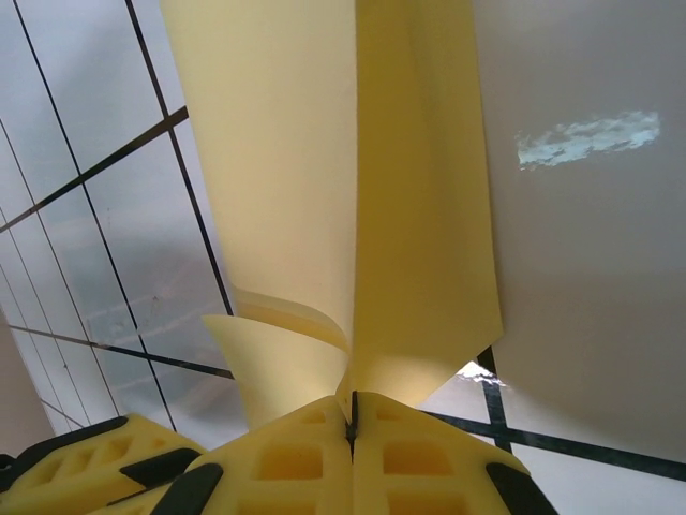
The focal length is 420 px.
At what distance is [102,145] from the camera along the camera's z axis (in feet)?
0.614

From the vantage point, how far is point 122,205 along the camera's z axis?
0.193 metres

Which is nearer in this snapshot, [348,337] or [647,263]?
[647,263]

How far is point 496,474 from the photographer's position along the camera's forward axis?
63 millimetres

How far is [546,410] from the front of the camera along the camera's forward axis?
90 millimetres

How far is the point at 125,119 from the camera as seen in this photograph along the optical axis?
16.7 centimetres

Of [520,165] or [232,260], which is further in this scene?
[232,260]

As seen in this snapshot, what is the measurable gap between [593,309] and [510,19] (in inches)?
2.10

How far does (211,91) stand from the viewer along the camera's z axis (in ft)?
0.411

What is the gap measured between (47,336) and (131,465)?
0.343 metres

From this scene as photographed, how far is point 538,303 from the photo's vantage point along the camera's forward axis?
0.084 meters

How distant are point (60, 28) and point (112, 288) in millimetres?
129

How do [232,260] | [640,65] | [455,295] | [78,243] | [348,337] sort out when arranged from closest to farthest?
1. [640,65]
2. [455,295]
3. [348,337]
4. [232,260]
5. [78,243]

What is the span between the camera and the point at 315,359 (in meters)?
0.132

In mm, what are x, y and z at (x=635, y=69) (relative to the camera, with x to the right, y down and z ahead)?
(44, -29, 63)

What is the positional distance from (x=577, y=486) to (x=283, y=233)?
95 millimetres

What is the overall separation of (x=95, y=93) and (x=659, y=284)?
203 millimetres

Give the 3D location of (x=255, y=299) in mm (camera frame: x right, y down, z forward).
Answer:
(-30, 13, 145)

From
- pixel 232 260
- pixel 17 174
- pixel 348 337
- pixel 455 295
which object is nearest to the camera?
pixel 455 295

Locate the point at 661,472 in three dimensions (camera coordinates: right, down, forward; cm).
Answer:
(6.0, 3.9, 7.9)

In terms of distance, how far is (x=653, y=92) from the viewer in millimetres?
62

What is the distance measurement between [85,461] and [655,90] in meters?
0.166

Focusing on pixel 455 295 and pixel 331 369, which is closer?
pixel 455 295
